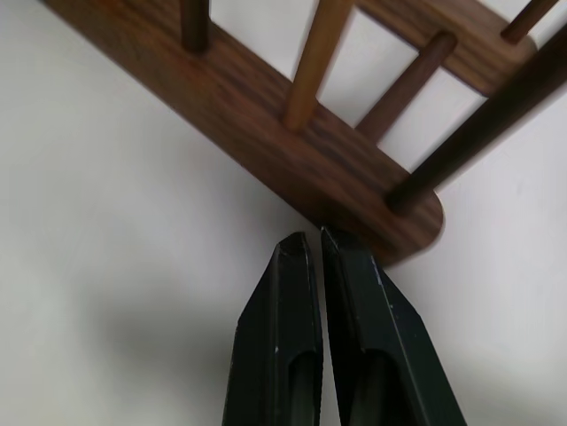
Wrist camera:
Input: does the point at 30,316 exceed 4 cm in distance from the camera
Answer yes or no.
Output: yes
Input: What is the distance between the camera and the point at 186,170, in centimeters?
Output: 10.7 cm
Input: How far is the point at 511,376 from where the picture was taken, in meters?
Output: 0.103 m
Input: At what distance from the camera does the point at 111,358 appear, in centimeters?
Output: 8.6 cm
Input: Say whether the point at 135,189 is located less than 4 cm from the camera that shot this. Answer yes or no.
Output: no
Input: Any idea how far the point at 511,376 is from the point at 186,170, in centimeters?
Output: 11.6 cm
